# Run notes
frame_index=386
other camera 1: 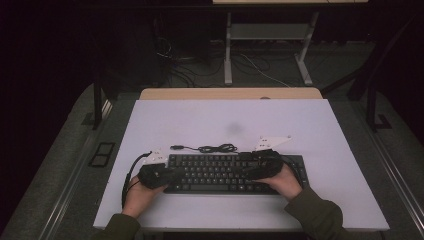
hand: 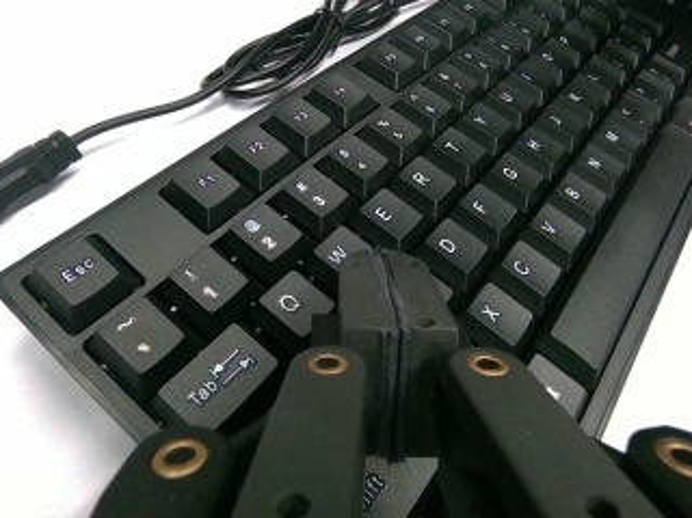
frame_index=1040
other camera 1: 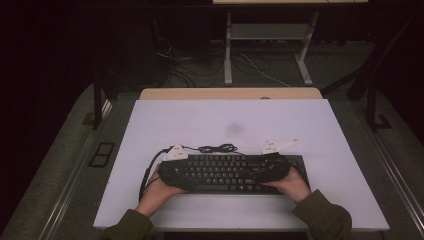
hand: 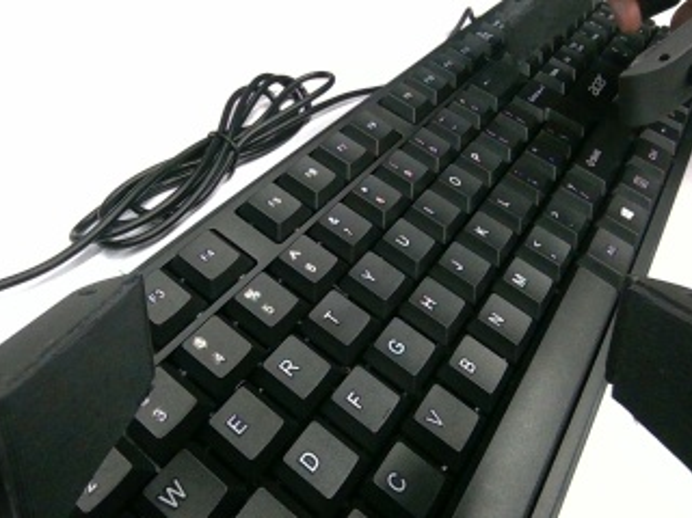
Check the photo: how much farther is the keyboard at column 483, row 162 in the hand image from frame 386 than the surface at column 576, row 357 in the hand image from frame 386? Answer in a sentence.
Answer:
The extra depth of the keyboard at column 483, row 162 in the hand image from frame 386 over the surface at column 576, row 357 in the hand image from frame 386 is 0.033 meters.
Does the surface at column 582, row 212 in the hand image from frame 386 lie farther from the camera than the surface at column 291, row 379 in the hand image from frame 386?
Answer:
yep
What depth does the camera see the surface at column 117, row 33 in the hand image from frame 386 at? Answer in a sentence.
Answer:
Relative to the camera, the surface at column 117, row 33 in the hand image from frame 386 sits at a depth of 0.187 meters.
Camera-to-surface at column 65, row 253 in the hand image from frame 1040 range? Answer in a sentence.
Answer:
Looking through the camera, the surface at column 65, row 253 in the hand image from frame 1040 is about 0.144 meters away.
